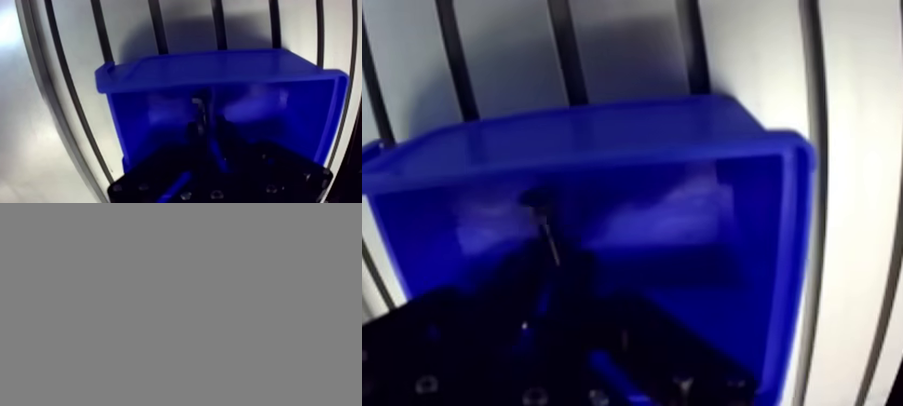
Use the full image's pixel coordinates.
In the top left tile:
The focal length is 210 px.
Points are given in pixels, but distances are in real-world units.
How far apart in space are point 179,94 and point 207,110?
1.17 inches

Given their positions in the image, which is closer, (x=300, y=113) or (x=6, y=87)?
(x=300, y=113)

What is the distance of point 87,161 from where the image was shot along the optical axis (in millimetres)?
236

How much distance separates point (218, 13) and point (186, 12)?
2.7 cm

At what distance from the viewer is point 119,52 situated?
17.3 cm

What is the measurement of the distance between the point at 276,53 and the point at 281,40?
0.02 meters

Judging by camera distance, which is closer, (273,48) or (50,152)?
(273,48)

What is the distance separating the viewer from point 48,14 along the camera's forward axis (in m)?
0.16

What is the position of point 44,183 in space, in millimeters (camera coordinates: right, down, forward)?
(-196, 121, 252)

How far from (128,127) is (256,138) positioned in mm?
123

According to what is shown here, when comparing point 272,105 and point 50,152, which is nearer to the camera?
point 272,105

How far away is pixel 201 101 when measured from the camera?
17.0 cm

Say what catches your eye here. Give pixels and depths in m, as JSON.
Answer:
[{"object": "blue bin", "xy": [135, 81], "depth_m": 0.115}]

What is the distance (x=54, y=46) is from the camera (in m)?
0.17

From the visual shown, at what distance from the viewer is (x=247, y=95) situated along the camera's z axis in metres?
0.18

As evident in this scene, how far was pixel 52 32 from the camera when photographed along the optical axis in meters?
0.17

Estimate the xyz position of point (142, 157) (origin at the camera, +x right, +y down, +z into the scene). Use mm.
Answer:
(-28, 51, 189)

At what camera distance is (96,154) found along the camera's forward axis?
0.758ft
